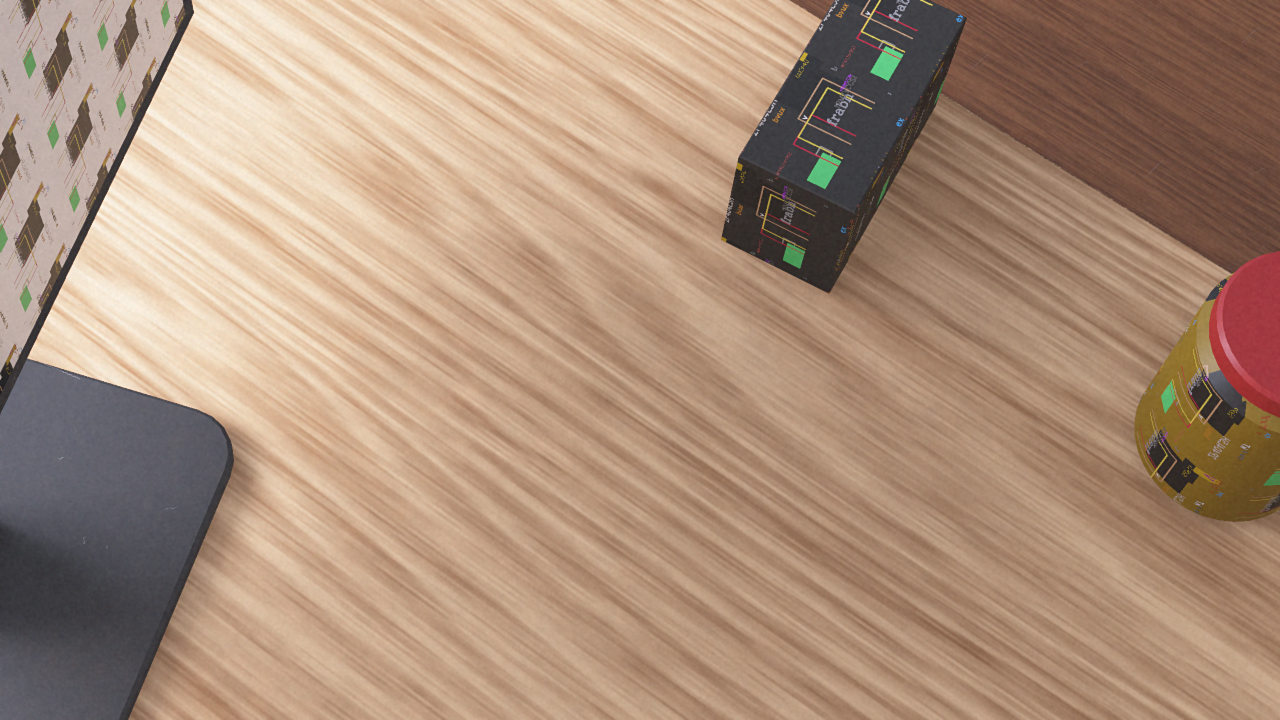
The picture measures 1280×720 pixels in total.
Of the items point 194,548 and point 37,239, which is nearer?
point 37,239

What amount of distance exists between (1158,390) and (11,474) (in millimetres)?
542

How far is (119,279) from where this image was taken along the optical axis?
1.041 meters

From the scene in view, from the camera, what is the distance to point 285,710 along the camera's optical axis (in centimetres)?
95.0

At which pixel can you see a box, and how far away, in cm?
(839, 134), 101.1 cm

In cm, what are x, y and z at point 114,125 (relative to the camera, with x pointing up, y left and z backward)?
(10.5, 23.5, -93.9)

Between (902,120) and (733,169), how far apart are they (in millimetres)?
111

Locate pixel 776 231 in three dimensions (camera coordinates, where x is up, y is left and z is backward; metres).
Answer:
(0.064, -0.068, -1.041)

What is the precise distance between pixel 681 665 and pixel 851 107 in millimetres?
281

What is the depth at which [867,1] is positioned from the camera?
1.048m

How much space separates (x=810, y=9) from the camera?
201.8cm

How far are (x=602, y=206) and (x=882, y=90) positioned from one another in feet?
0.515

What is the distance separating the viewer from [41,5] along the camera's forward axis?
81.9 centimetres

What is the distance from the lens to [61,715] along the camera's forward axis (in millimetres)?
931

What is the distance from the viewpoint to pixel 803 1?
6.633ft

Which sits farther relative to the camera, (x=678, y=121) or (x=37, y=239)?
(x=678, y=121)

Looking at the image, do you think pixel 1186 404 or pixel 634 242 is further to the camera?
pixel 634 242

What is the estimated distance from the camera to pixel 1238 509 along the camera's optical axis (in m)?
1.005
